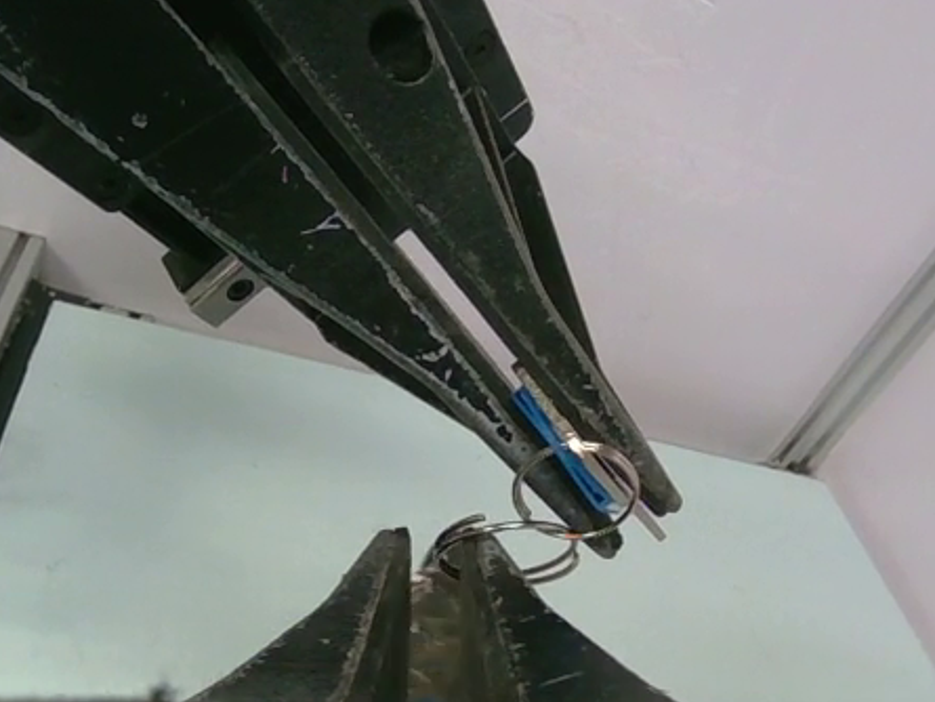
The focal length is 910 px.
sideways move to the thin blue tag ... right: 1 inch
